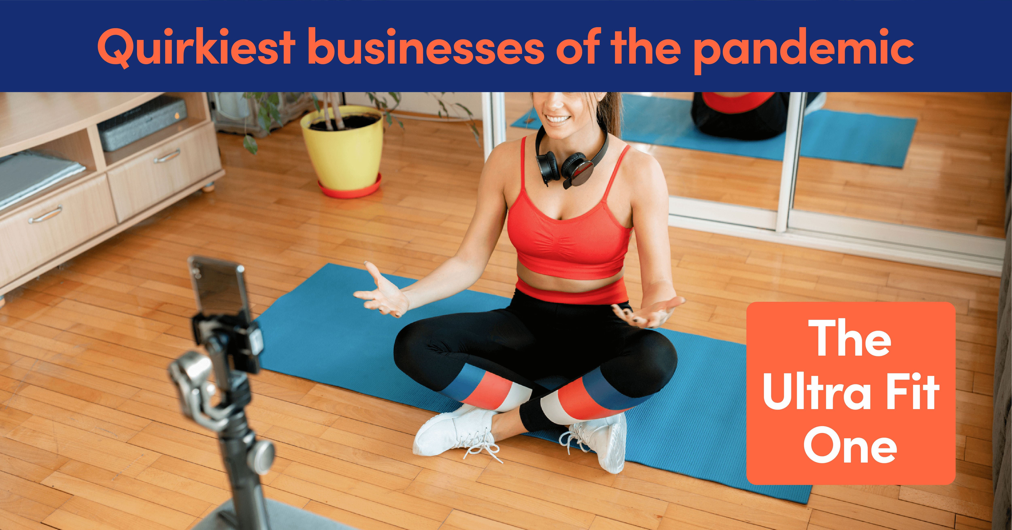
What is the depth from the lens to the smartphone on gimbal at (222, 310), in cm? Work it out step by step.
Edges: (229, 261), (237, 370)
Actual size across the view ≈ 11.7 cm
Apparent size = sqrt((237 - 229)^2 + (370 - 261)^2) = 109 px
Focal length ≈ 810 px
Distance = focal length * actual size / apparent size = 810 * 11.7 / 109 = 86.9 cm
